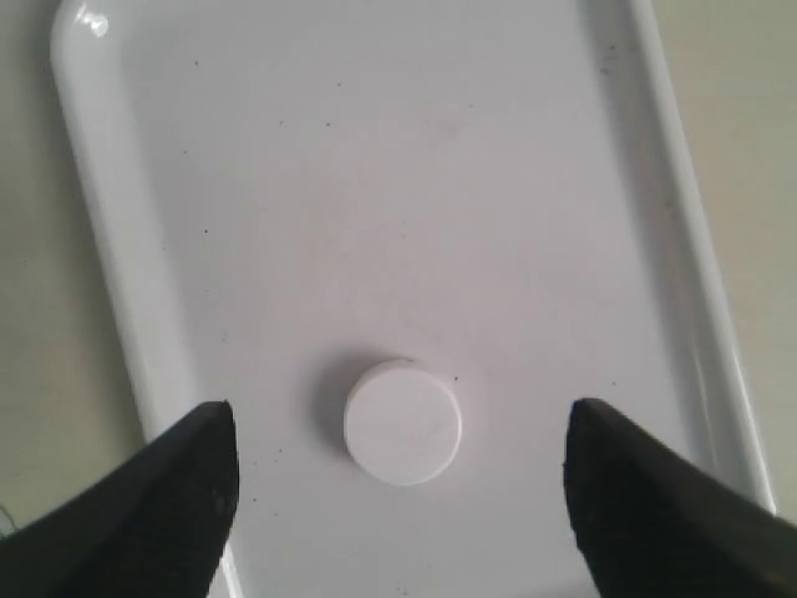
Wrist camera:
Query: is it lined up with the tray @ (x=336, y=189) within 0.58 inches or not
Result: No
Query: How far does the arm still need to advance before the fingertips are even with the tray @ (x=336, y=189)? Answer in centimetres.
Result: 11.0 centimetres
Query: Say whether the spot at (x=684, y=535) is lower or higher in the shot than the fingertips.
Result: Lower
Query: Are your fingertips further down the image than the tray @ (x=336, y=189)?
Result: Yes
